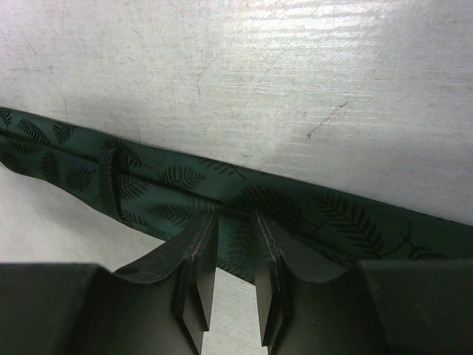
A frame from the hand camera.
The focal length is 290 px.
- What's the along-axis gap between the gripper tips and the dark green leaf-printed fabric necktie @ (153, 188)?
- 2.3 centimeters
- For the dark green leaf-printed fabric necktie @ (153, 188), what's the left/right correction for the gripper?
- left 4.5 centimeters
